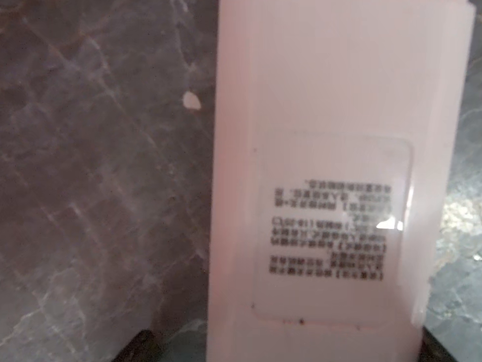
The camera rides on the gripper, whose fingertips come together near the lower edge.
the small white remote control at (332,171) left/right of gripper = right
